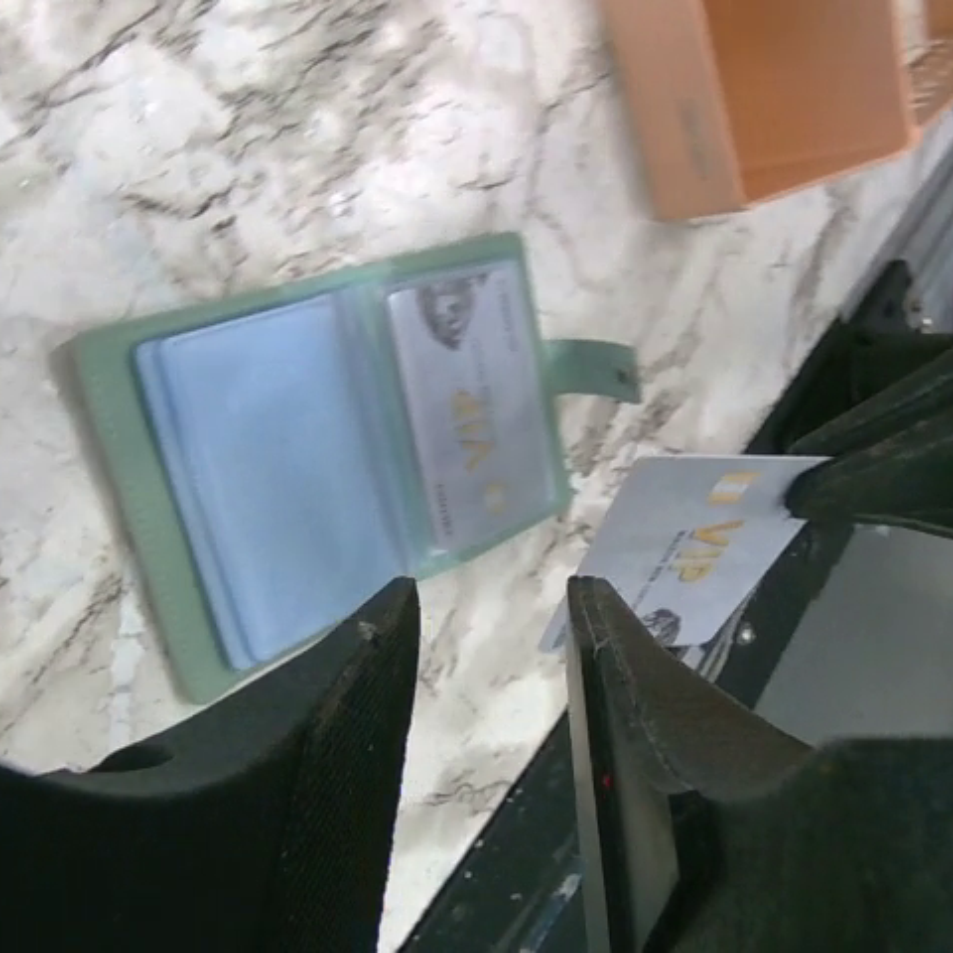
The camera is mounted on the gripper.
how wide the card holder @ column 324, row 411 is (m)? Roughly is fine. 0.10 m.
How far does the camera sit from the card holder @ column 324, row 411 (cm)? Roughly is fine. 26 cm.
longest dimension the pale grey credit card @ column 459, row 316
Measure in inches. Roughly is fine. 4 in.
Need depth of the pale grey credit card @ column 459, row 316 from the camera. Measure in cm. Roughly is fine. 29 cm.
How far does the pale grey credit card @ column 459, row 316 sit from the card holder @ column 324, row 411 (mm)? 61 mm.
